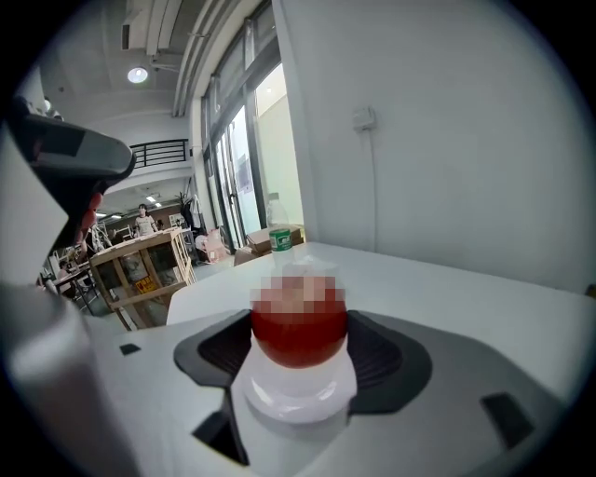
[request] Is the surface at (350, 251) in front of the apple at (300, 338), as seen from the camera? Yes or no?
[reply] No
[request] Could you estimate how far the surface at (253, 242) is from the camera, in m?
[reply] 0.640 meters
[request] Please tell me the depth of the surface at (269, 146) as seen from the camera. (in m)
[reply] 1.279 meters
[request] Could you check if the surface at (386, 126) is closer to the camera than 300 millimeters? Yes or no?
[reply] No
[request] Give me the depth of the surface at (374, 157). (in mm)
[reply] 432 millimeters
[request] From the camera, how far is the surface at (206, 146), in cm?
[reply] 259.3 centimeters
